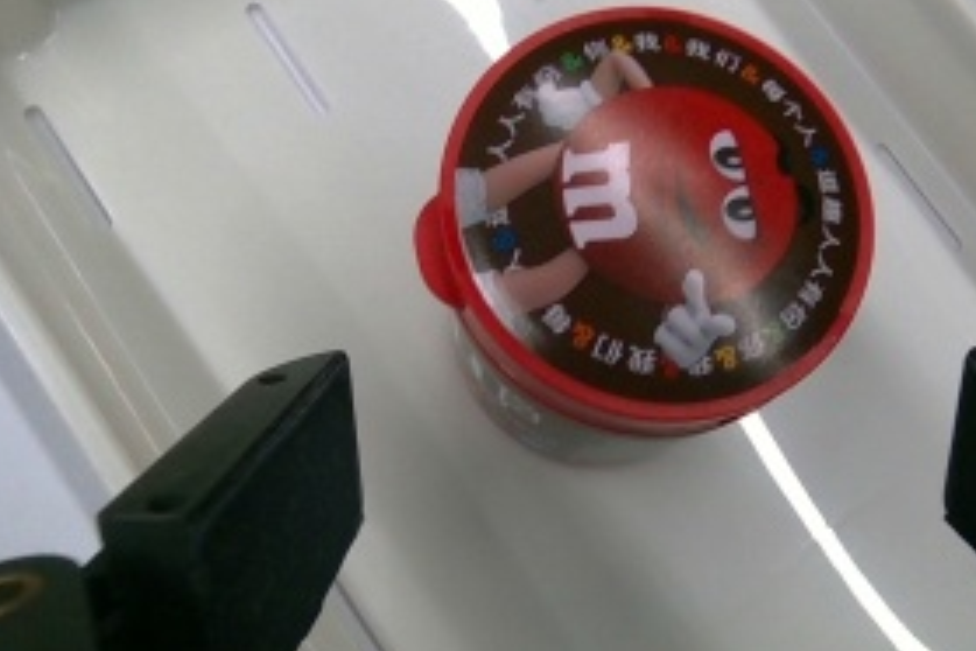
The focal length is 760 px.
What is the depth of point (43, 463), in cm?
16.2
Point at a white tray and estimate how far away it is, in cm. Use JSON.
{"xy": [159, 92], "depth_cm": 18.1}
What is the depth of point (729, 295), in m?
0.11
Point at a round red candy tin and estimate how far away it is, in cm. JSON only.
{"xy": [645, 236], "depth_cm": 10.9}
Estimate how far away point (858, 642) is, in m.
0.18
